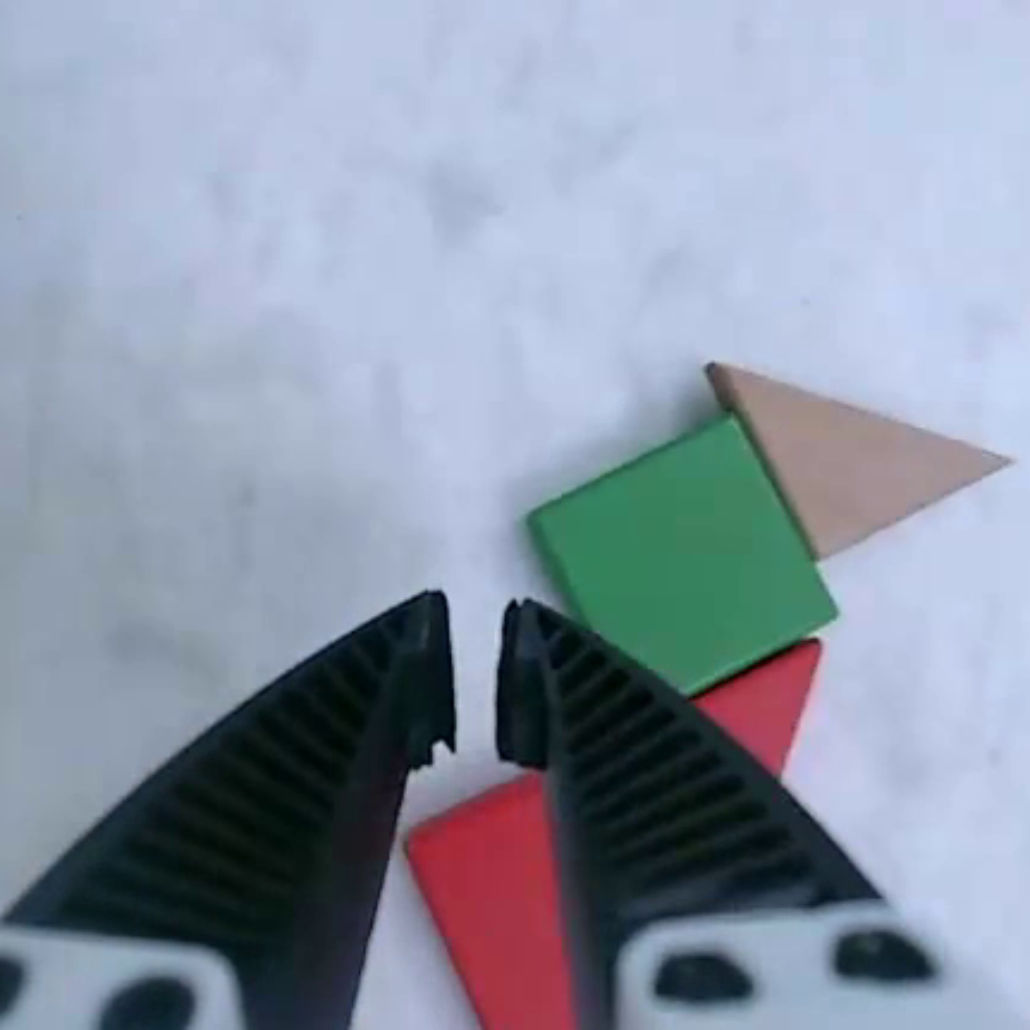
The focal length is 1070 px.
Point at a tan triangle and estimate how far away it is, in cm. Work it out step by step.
Location: (856, 462)
Opposite edges: (813, 553), (860, 408)
Span in pixels = sqrt((860 - 813)**2 + (553 - 408)**2) = 152 px
Physical span ~ 2.4 cm
Depth = focal length * physical span / span in pixels = 1070 * 2.4 / 152 = 16.9 cm
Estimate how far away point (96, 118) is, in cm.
16.9
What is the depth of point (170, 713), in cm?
15.8
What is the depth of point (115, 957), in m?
0.074
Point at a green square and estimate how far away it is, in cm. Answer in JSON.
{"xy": [682, 558], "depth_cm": 15.9}
